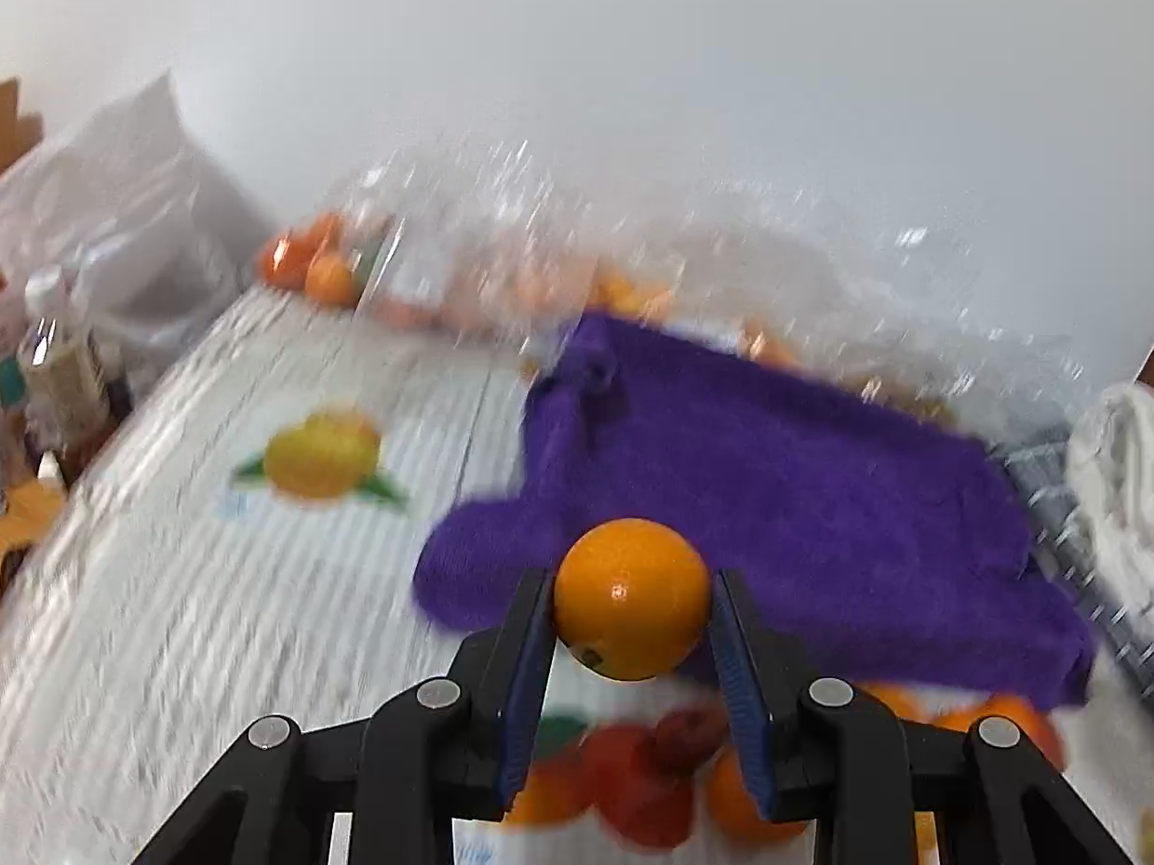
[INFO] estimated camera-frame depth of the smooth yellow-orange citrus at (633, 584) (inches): 4.2
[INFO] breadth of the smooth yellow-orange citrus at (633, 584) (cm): 3.1
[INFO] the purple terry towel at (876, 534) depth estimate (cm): 32.2
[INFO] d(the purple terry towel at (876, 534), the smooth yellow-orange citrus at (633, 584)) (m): 0.263
